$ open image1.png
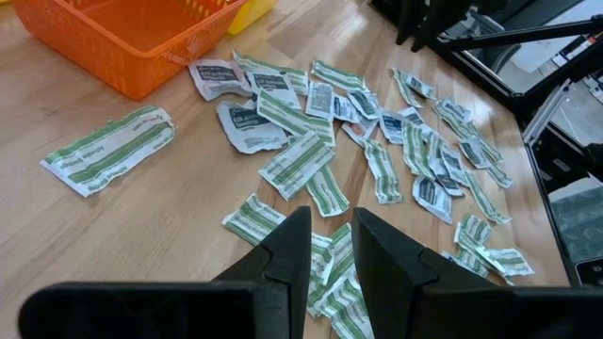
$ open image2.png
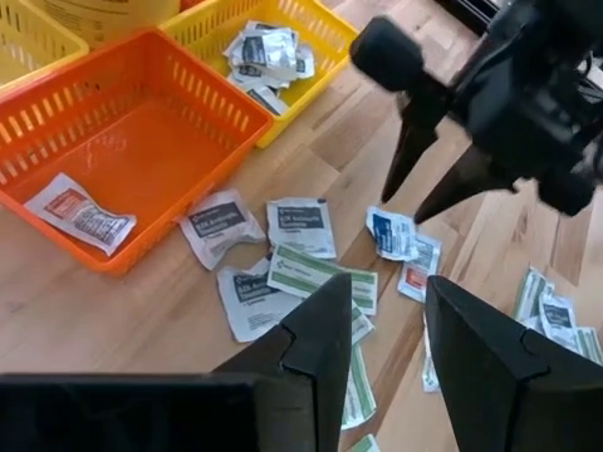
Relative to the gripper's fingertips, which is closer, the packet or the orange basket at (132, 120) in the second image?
the packet
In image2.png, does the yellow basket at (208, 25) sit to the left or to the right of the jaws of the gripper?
left
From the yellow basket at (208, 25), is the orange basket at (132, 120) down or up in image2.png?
down
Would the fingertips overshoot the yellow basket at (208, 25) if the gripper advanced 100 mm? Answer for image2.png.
no
